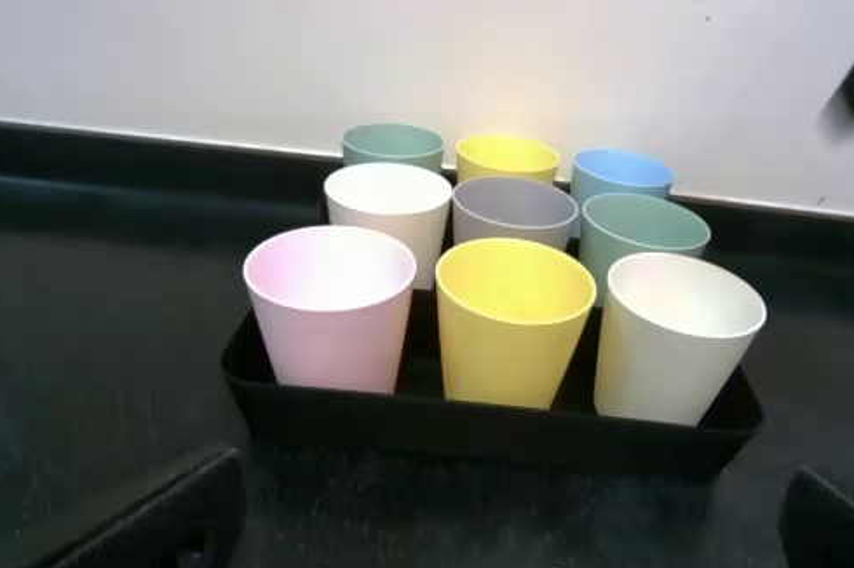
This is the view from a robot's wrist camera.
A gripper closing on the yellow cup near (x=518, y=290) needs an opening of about 6.5 centimeters.
